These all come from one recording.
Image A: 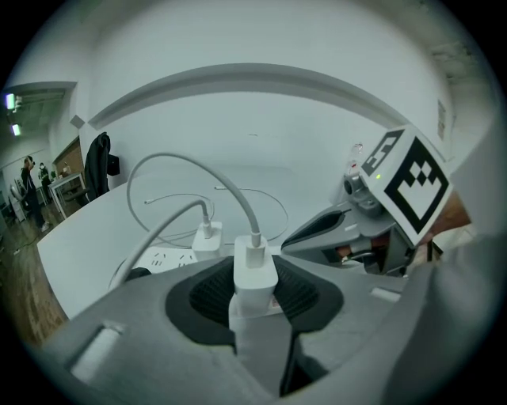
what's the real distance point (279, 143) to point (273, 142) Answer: 48 mm
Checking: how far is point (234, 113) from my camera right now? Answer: 834 mm
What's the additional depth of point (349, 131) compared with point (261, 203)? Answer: 419 mm
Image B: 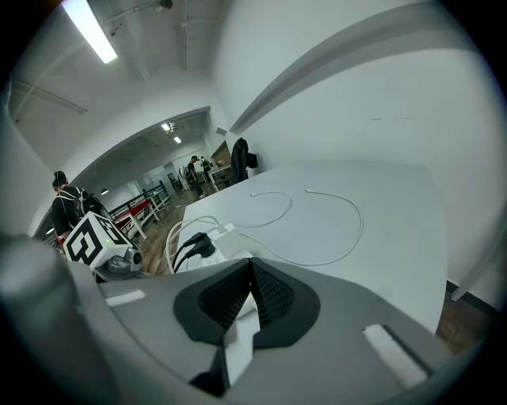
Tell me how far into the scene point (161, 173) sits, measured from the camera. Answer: 5006 mm
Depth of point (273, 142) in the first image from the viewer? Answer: 915 mm
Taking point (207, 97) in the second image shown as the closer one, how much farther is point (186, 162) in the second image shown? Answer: 3438 mm
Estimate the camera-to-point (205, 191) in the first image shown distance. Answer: 429 mm
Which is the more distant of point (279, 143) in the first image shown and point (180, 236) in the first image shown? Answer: Point (279, 143) in the first image shown
